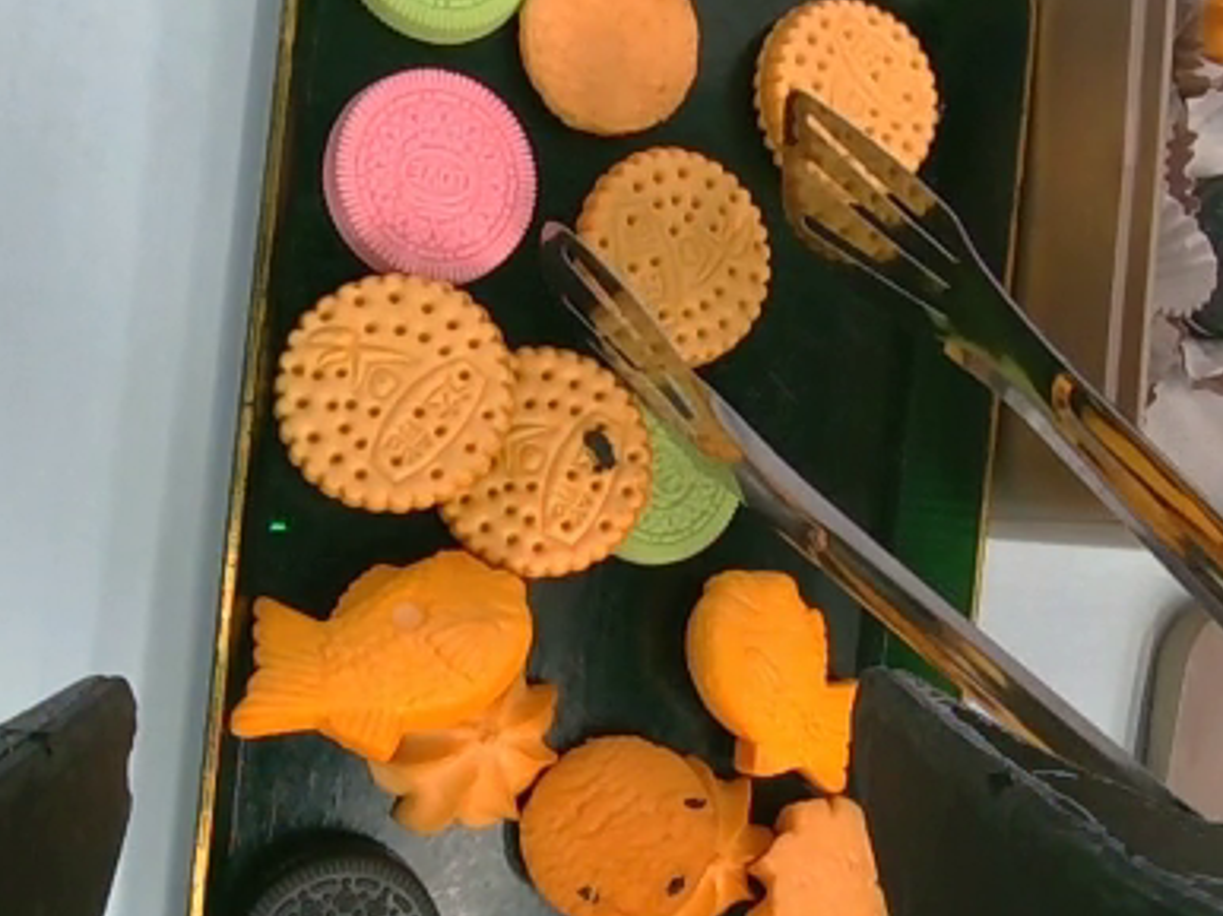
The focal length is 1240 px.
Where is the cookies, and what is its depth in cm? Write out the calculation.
Pixel: (559, 467)
Edge pixels: (514, 572), (607, 368)
Span in pixels = √((607 - 514)² + (572 - 368)²) = 224 px
Real span ≈ 4.8 cm
Depth = focal length · real span / span in pixels = 1240 · 4.8 / 224 = 26.6 cm
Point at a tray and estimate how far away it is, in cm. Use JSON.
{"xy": [606, 657], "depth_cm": 28.7}
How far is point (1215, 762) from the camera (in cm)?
36.6
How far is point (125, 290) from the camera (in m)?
0.245
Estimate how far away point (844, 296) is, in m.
0.307
